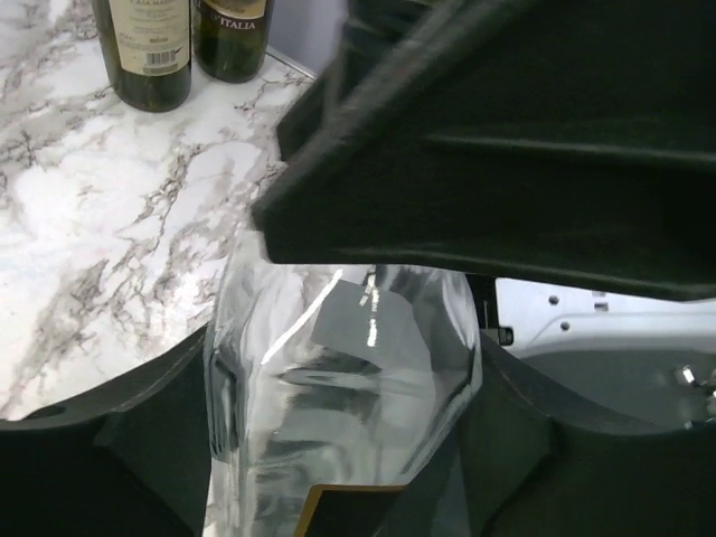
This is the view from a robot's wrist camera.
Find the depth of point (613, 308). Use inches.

11.2

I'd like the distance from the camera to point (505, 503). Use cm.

9.0

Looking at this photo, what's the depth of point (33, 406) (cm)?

31.2

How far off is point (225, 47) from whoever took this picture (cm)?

41.9

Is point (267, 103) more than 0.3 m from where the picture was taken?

Yes.

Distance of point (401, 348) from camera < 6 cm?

No.

